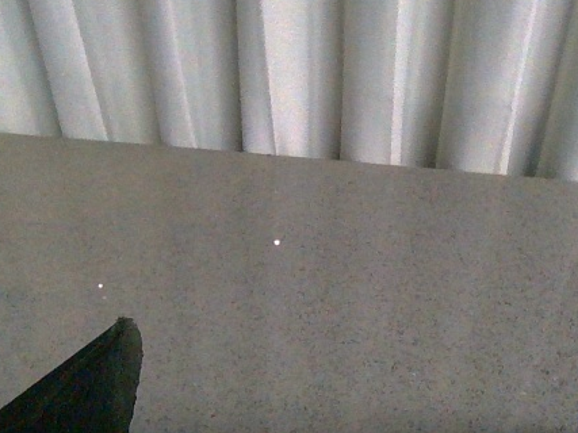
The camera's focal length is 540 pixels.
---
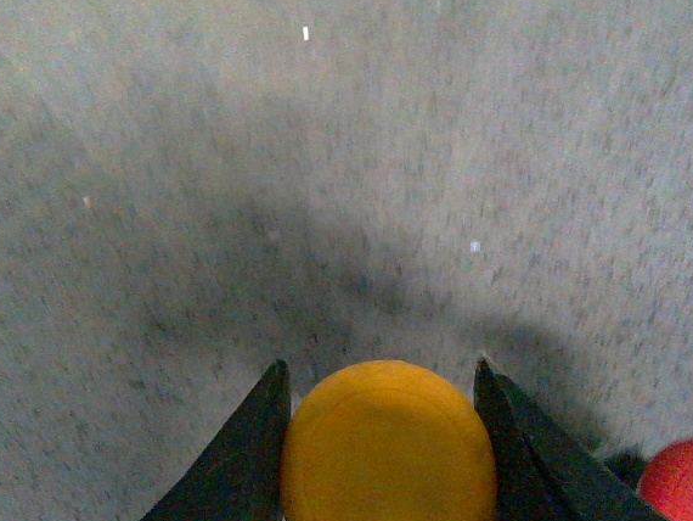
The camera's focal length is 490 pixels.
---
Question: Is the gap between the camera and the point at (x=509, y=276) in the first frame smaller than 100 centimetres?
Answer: Yes.

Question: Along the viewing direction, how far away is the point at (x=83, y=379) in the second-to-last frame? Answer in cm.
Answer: 8.0

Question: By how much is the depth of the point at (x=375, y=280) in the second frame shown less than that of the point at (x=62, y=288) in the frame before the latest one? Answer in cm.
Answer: 28.8

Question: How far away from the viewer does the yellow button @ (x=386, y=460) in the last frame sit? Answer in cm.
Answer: 7.9

